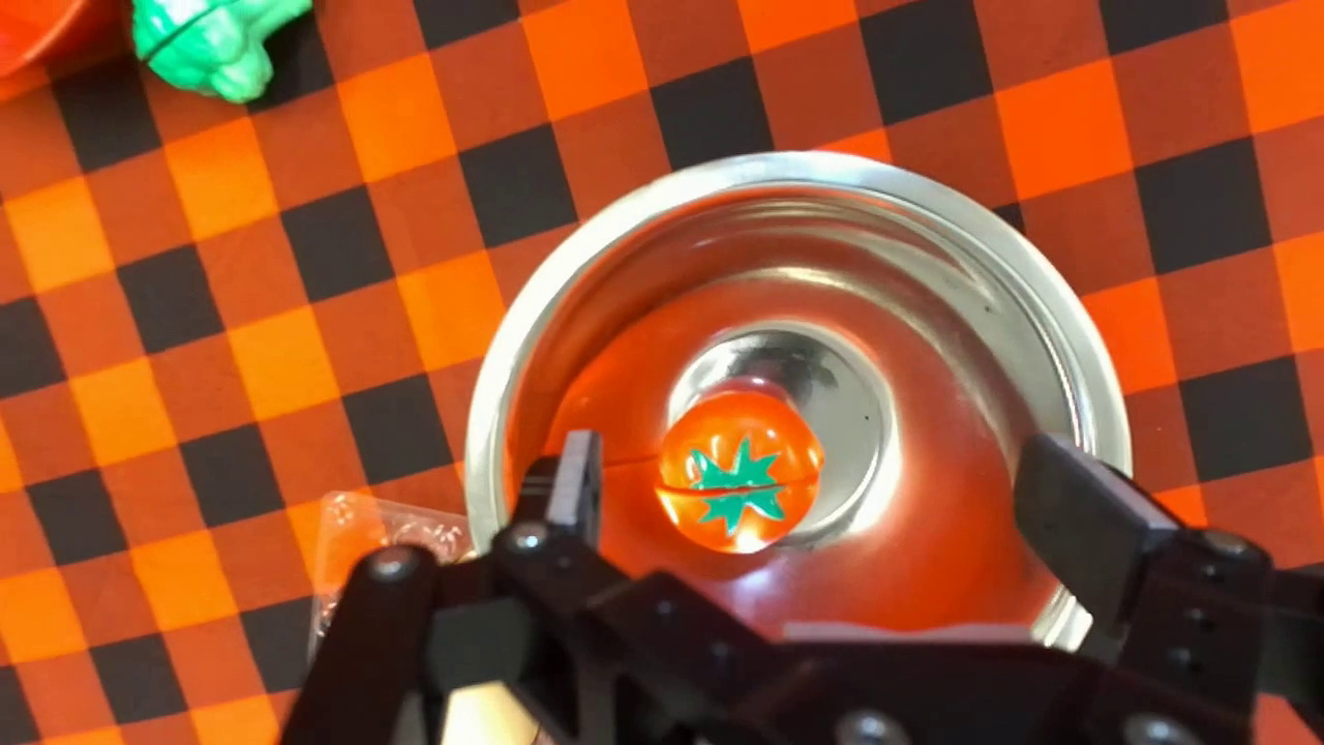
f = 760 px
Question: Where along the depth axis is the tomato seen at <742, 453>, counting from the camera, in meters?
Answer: 0.269 meters

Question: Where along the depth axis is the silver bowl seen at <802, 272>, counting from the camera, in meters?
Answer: 0.264 meters

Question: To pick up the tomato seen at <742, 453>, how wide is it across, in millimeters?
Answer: 59 millimeters

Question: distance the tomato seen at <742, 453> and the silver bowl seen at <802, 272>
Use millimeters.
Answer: 67 millimeters

